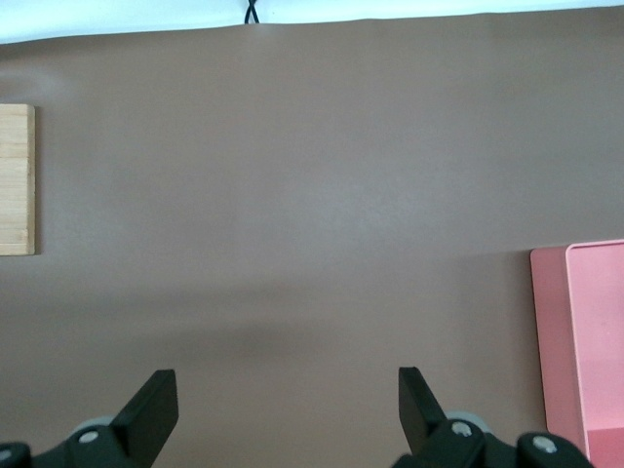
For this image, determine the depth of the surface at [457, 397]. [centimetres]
60.4 cm

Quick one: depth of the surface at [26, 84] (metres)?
0.604 m

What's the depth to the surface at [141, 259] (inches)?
23.7 in

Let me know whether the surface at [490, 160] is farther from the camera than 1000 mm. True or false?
False

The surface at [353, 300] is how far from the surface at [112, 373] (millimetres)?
402 mm

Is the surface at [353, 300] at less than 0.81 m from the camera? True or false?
True

